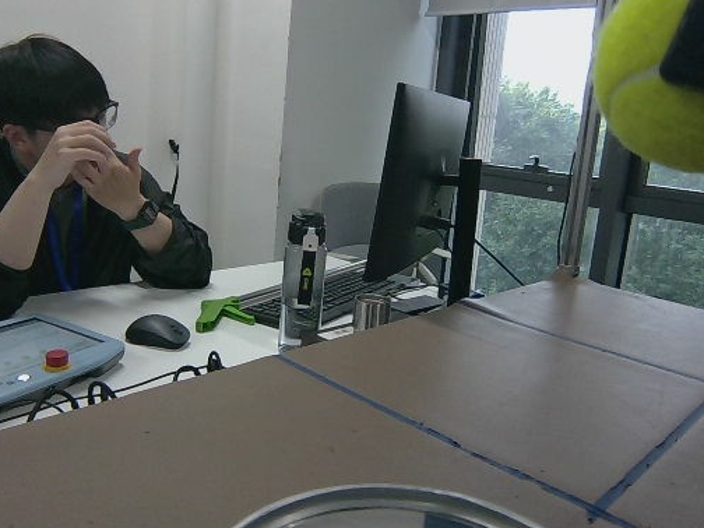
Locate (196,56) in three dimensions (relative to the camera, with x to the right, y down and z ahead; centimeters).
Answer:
(-60.7, -80.9, 250.0)

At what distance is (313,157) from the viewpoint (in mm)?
2544

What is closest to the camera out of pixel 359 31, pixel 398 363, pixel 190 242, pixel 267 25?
pixel 398 363

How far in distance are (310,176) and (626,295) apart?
4.999 ft

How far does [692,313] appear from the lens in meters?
1.170

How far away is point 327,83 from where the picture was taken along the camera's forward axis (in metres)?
2.519

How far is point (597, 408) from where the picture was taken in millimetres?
727

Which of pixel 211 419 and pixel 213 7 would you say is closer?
pixel 211 419

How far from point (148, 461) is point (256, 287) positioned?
924mm

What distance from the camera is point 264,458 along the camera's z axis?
55.8 centimetres

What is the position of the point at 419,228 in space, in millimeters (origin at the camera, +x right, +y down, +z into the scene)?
(126, -67, 1214)

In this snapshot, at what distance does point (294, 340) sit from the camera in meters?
1.073

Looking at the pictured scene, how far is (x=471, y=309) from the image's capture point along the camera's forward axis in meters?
1.070

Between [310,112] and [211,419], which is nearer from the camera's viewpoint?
[211,419]

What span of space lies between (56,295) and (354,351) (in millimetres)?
719

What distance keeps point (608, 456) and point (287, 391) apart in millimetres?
321

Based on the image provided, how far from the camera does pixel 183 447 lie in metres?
0.563

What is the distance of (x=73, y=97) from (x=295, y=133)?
1.391 metres

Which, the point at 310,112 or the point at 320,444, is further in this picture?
the point at 310,112

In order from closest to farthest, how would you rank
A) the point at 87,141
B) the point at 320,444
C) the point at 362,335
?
the point at 320,444 → the point at 362,335 → the point at 87,141

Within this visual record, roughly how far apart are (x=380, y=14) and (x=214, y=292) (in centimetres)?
173.4

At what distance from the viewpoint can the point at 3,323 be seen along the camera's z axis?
100.1 cm

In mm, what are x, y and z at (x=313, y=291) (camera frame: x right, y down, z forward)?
(-62, 44, 1051)
